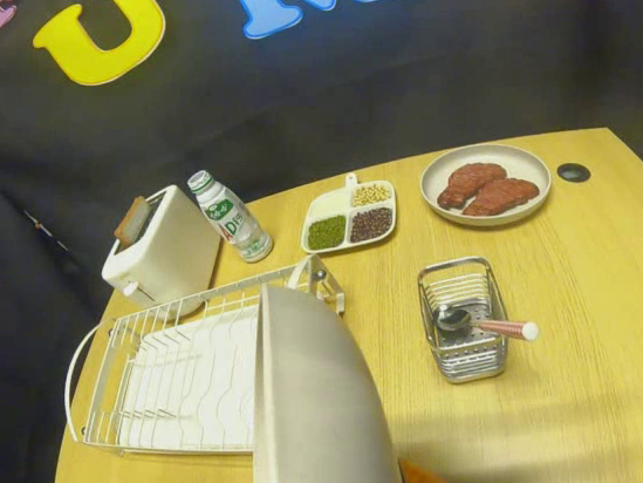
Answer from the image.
Which is more close to camera, the divided tray at (350, 215) or the plate at (328, 478)?
plate
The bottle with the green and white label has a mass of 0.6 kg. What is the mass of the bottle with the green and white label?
The bottle has a mass of 0.6 kg.
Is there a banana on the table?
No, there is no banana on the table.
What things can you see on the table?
Toaster, bottle, divided tray, plate of meat, wire basket, spoon, dish rack
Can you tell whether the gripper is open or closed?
Can't tell from this view
Checking: how far is the plate at (328, 478) from the divided tray at (350, 215) (inches)?
22.8
